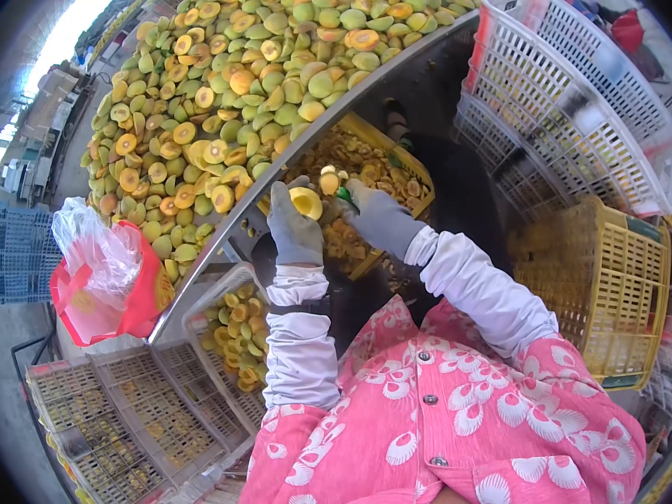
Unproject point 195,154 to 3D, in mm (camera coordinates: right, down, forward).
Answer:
(-317, -223, 493)

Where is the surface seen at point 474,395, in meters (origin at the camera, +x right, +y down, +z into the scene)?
(0.132, 0.136, 0.193)

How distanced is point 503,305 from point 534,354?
0.240 ft

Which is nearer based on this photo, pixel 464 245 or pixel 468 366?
pixel 468 366

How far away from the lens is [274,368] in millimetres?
312

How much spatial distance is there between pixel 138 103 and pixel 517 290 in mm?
873

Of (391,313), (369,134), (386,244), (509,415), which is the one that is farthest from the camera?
(369,134)

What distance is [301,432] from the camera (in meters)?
0.241

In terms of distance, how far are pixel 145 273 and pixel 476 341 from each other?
0.586 metres

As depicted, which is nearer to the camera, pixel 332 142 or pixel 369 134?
pixel 369 134

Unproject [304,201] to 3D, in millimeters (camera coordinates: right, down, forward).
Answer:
(-48, -76, 383)

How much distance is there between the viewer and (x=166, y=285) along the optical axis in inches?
17.78

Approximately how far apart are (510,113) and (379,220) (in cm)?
45.6

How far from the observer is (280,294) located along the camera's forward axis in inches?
12.57

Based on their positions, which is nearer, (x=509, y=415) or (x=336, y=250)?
(x=509, y=415)

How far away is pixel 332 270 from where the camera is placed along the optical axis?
0.676m

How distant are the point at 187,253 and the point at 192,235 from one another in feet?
0.163

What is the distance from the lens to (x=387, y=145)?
0.573 metres

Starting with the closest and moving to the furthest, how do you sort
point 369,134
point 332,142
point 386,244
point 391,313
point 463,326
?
1. point 386,244
2. point 463,326
3. point 391,313
4. point 369,134
5. point 332,142

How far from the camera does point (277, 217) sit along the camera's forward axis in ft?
1.131

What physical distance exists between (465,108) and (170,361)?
1287 mm

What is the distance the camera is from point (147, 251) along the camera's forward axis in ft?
1.275

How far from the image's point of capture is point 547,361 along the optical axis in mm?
179
